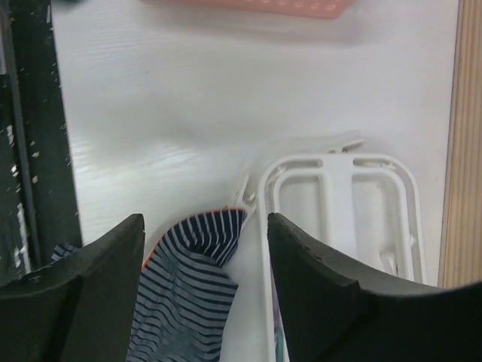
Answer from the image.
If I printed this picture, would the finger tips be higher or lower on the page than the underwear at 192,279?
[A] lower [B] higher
B
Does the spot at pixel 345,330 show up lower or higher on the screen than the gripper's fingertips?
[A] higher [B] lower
B
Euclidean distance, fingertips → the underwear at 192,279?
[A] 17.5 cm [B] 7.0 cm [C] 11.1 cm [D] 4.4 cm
C
